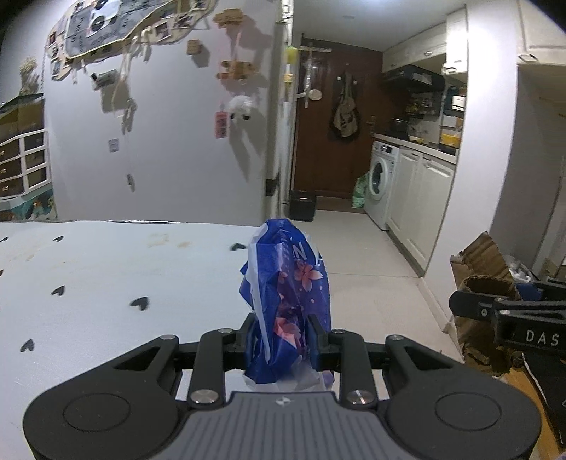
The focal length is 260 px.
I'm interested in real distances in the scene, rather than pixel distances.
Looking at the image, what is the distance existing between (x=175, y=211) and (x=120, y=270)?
0.741 m

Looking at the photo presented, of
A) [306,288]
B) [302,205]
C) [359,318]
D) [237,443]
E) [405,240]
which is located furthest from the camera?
[302,205]

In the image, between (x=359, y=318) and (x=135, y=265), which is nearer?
(x=135, y=265)

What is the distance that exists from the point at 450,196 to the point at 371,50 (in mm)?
2195

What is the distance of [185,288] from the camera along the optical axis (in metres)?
0.334

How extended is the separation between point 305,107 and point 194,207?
7.090 feet

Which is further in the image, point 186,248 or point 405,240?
point 405,240

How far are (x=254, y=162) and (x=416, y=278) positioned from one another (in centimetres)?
144.3

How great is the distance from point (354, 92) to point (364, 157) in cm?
79.2

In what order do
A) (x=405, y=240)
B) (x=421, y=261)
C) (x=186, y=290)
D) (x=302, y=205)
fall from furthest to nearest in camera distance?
(x=302, y=205) → (x=405, y=240) → (x=421, y=261) → (x=186, y=290)

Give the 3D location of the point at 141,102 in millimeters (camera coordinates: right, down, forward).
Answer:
(-555, -613, 796)

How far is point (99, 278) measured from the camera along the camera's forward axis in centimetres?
33.0

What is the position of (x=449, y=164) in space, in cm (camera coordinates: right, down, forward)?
(101.6, -57.1, 130.6)

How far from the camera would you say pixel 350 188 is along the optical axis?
3.029m

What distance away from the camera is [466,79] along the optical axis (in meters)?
1.052

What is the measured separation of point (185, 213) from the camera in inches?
40.86

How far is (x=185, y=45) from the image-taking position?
69.1 centimetres

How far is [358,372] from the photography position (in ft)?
0.240

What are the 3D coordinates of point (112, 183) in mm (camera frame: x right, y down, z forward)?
(-754, -333, 960)

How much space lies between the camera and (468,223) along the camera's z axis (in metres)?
1.130

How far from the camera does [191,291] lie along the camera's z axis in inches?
12.88

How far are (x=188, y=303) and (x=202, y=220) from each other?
80.5 centimetres

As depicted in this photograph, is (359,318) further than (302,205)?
No
